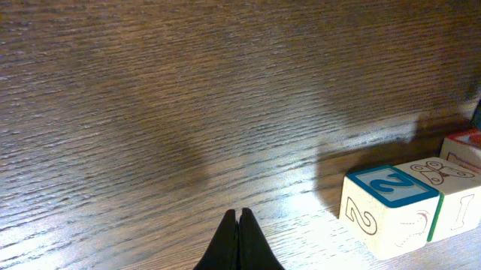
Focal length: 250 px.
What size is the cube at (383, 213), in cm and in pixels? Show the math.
Real size ≈ 4.4 cm
Opposite edges: (372, 252), (398, 169)
Size in pixels = sqrt((398 - 372)^2 + (252 - 169)^2) = 87 px
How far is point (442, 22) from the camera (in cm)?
11.4
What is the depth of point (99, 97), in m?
0.086
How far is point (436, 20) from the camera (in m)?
0.113
